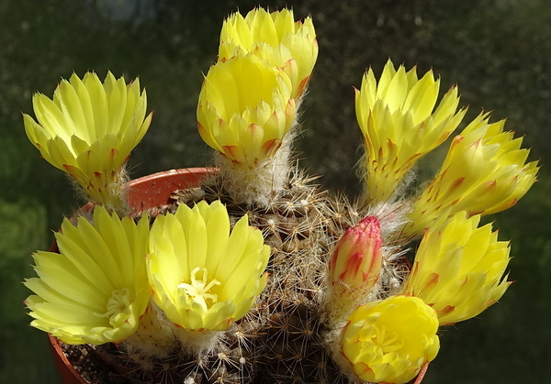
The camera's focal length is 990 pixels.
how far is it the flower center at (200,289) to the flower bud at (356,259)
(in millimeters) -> Approx. 45 mm.
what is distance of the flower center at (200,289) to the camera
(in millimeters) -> Approx. 282 mm.
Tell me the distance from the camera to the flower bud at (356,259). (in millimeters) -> Approx. 282 mm.
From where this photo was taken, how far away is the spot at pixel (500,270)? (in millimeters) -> Approx. 289 mm.
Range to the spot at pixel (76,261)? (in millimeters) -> Approx. 291 mm.
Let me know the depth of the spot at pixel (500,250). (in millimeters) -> Approx. 290 mm.
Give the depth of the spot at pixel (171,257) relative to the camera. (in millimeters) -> Approx. 276 mm.
